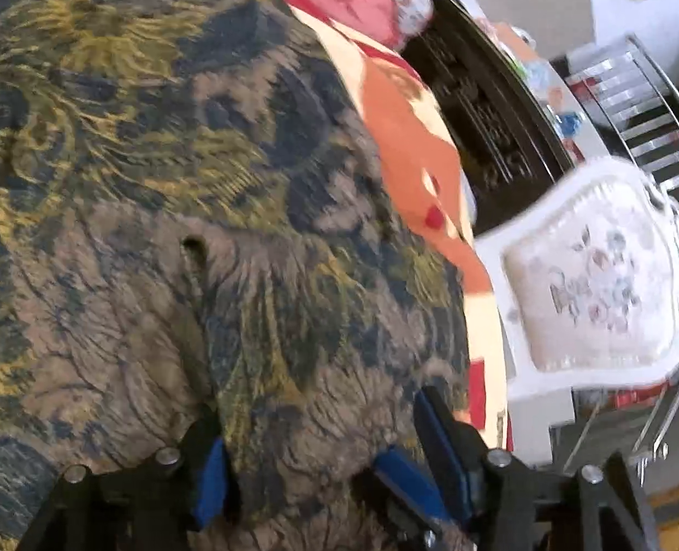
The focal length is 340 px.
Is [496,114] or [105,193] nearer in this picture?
[105,193]

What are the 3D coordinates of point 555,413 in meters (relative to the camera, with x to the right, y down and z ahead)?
(1.154, 0.701, 1.385)

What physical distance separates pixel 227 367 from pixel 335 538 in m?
0.101

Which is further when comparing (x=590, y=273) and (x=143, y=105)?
(x=590, y=273)

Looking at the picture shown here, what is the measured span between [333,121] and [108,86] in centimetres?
12.3

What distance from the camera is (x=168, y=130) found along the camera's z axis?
0.121 m

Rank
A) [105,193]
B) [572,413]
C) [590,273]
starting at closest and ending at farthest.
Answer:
[105,193] < [590,273] < [572,413]

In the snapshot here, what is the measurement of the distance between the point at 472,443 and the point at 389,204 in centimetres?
16.7

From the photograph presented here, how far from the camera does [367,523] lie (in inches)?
5.52

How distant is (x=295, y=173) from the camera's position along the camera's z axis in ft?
0.552

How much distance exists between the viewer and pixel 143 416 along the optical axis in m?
0.090

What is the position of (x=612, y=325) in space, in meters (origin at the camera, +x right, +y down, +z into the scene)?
(0.571, 0.089, 0.521)

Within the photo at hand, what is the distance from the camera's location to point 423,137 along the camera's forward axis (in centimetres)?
41.5

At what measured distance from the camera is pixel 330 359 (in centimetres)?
14.9

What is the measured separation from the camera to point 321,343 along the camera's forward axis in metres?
0.148

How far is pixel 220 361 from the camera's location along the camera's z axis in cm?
10.8

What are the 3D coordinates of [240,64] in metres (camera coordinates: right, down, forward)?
(-0.048, -0.105, 0.136)

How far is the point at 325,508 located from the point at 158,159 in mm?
170

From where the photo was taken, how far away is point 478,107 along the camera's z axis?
3.067ft

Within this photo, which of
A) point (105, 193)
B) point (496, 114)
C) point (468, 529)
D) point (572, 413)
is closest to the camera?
point (468, 529)

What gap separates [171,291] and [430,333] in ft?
0.549

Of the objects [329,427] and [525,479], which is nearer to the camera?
[525,479]

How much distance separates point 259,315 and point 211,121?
0.091 m
